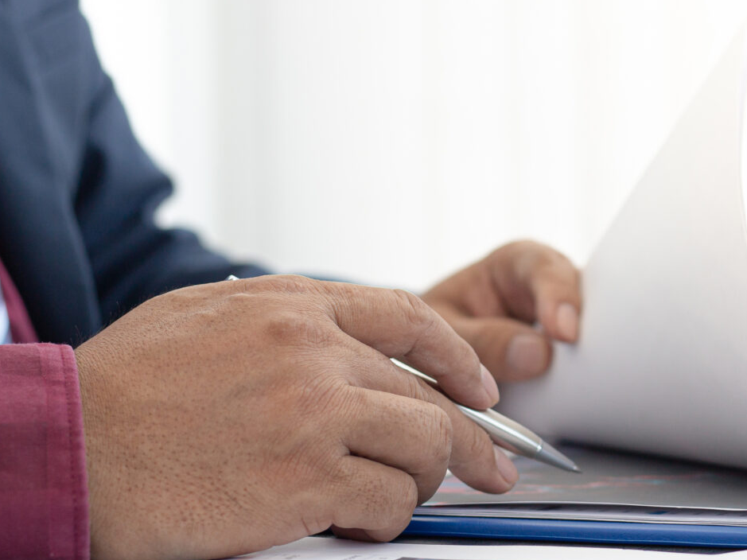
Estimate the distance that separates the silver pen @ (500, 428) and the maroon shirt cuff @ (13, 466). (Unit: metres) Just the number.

0.180

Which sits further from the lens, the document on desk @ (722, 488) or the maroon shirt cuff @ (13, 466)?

document on desk

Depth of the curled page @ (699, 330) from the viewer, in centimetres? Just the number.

71.4

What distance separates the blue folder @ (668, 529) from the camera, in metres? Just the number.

0.657

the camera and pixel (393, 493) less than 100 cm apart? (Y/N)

Y.

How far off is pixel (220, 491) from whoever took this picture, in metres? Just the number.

0.642

